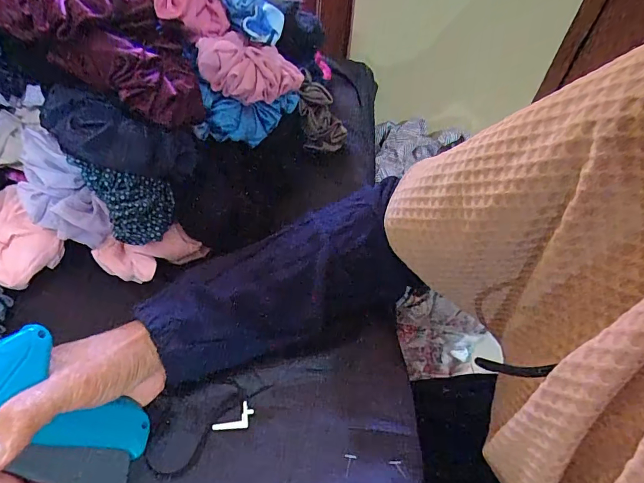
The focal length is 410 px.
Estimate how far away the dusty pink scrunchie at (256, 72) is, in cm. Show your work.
Endpoints: (195, 45), (301, 86)
True span: about 10.5 cm
Span in pixels = sqrt((301 - 195)^2 + (86 - 45)^2) = 114 px
Distance from the camera = focal length * true span / span in pixels = 410 * 10.5 / 114 = 37.8 cm
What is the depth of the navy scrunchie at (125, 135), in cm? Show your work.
Endpoints: (41, 109), (194, 167)
True span: about 13.8 cm
Span in pixels = sqrt((194 - 41)^2 + (167 - 109)^2) = 164 px
Distance from the camera = focal length * true span / span in pixels = 410 * 13.8 / 164 = 34.5 cm
